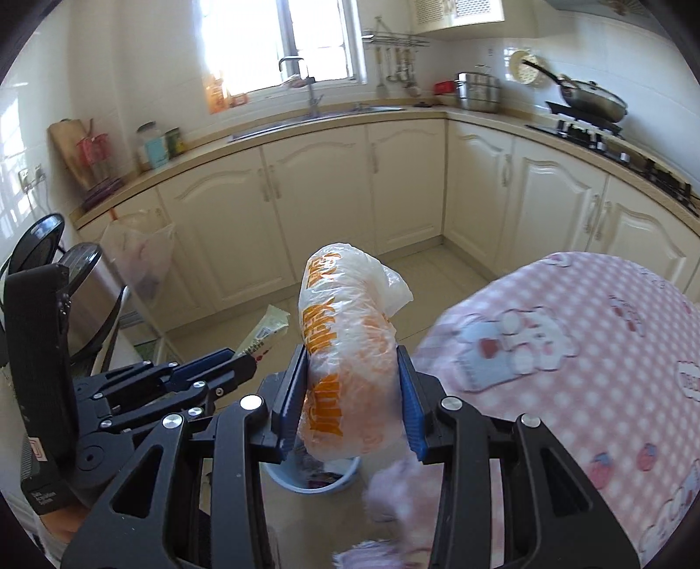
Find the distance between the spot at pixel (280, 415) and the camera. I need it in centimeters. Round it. Somewhere near 7 cm.
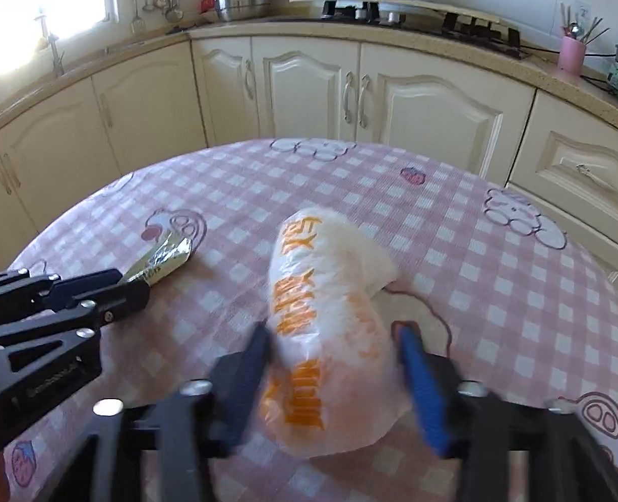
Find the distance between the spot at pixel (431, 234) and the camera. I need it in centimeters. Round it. Somewhere near 20 cm.
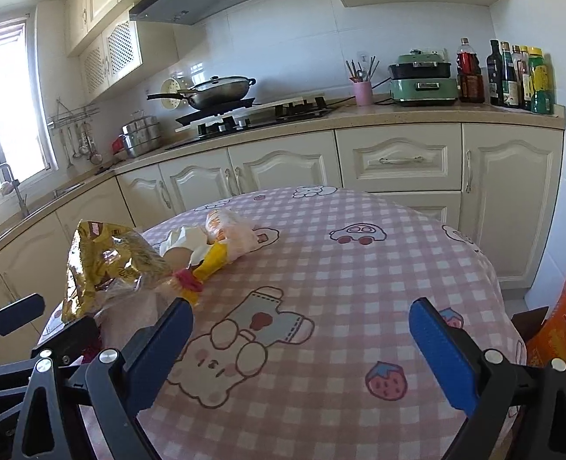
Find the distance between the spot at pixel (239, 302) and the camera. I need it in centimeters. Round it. Somewhere near 26 cm.
